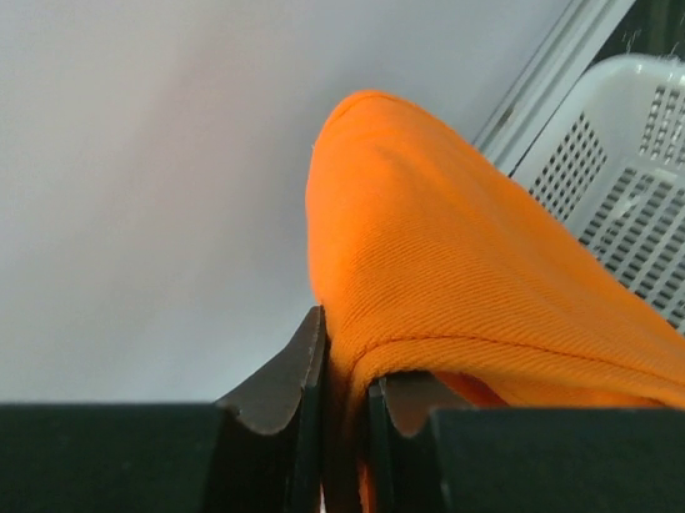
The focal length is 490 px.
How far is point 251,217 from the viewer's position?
0.406 m

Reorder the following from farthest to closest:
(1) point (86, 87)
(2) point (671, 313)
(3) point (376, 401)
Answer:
(2) point (671, 313), (1) point (86, 87), (3) point (376, 401)

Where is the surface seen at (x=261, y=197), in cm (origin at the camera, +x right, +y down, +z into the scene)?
(-6.6, -4.8, 40.2)

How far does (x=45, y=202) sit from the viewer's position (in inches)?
11.41

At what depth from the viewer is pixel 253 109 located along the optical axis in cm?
34.9

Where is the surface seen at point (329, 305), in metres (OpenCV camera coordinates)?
(-0.003, 0.011, 0.112)

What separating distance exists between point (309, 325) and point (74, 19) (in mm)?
226

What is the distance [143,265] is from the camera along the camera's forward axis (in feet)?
1.185

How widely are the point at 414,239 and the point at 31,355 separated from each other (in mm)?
325

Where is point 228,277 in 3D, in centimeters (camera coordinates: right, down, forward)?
(-9.9, 1.9, 42.7)

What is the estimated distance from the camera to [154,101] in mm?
299

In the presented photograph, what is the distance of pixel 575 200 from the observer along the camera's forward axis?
437 millimetres

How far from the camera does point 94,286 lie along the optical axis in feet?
1.125

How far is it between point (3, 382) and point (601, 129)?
1.632ft

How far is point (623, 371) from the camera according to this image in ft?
0.356

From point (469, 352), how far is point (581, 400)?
31 millimetres

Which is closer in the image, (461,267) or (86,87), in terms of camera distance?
(461,267)

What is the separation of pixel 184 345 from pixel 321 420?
14.59 inches

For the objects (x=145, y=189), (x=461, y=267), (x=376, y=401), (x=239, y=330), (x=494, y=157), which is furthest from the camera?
(x=494, y=157)

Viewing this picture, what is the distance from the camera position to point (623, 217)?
1.414 feet

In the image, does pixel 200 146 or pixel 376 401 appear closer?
pixel 376 401

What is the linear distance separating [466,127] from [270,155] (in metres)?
0.264

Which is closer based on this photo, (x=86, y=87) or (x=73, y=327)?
(x=86, y=87)
